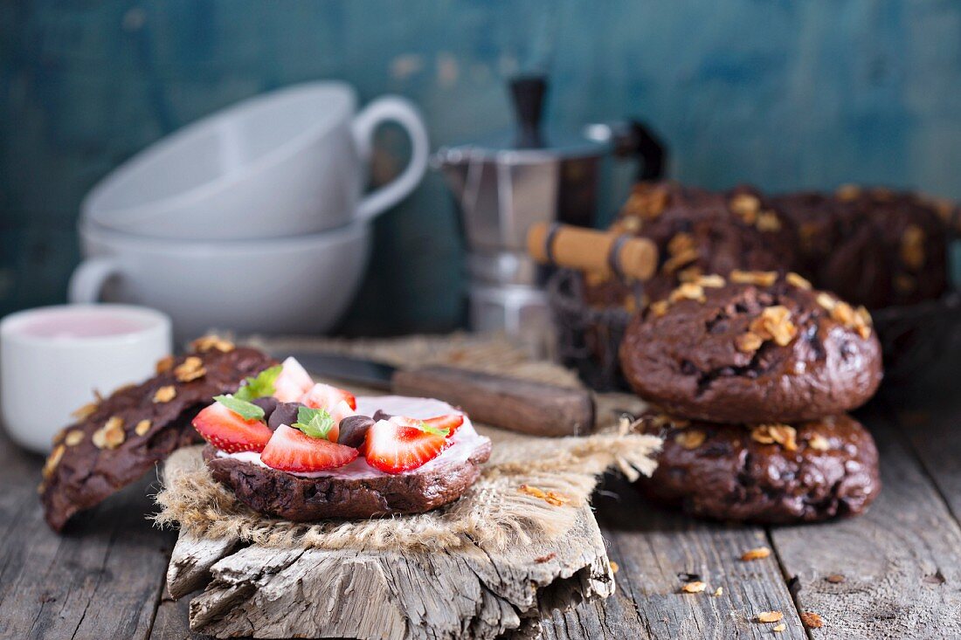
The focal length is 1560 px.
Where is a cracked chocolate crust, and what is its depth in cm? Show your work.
Position in the image: (344, 490)
Opposite edges: (217, 480), (474, 480)
Size in pixels = 474 - 217 = 257 px
Physical size ~ 8.4 cm
Distance from the camera = focal length * physical size / size in pixels = 1560 * 8.4 / 257 = 51.0 cm
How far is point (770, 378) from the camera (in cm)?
55.5
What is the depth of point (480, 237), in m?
0.747
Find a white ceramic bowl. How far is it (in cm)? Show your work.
Position in the image: (262, 168)
Opposite edges: (80, 209), (424, 134)
Size in pixels = sqrt((424 - 80)**2 + (209 - 134)**2) = 352 px
Physical size ~ 17.0 cm
Distance from the camera = focal length * physical size / size in pixels = 1560 * 17.0 / 352 = 75.3 cm
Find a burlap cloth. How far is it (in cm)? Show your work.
Position in the image: (481, 512)
Opposite edges: (159, 504), (654, 438)
Size in pixels = sqrt((654 - 159)**2 + (504 - 438)**2) = 499 px
Physical size ~ 16.9 cm
Distance from the camera = focal length * physical size / size in pixels = 1560 * 16.9 / 499 = 52.8 cm
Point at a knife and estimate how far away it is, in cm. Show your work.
Position in the image: (469, 393)
Opposite edges: (276, 355), (593, 419)
Size in pixels = sqrt((593 - 276)**2 + (419 - 355)**2) = 323 px
Physical size ~ 12.2 cm
Distance from the camera = focal length * physical size / size in pixels = 1560 * 12.2 / 323 = 58.9 cm
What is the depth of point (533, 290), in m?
0.746
